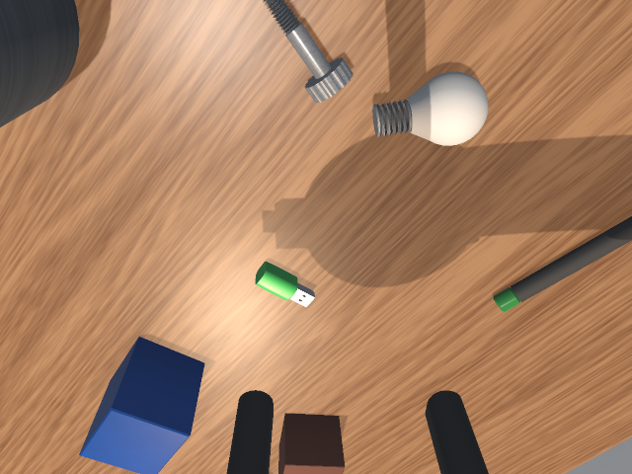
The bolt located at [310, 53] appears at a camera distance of 17 cm.
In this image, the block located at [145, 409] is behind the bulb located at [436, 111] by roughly 5 cm.
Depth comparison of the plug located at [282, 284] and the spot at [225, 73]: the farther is the plug located at [282, 284].
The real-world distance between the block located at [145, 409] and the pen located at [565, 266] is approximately 23 cm.
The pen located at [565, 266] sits 24 cm from the camera.
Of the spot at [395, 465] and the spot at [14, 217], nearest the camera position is the spot at [14, 217].
